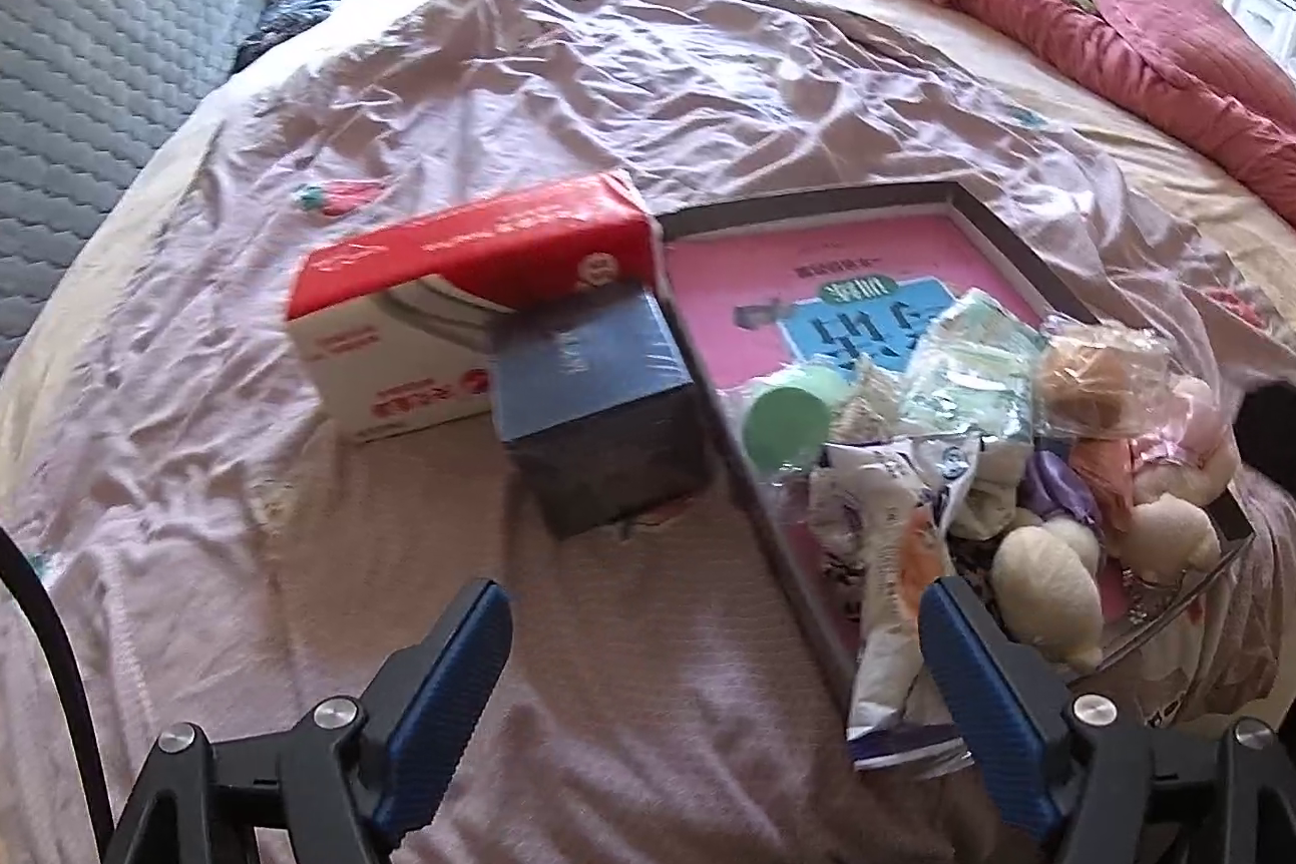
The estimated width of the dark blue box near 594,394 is 7.4 cm.
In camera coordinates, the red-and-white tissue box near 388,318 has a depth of 24.0 cm.
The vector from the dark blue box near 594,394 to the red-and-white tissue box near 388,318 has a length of 10.7 cm.
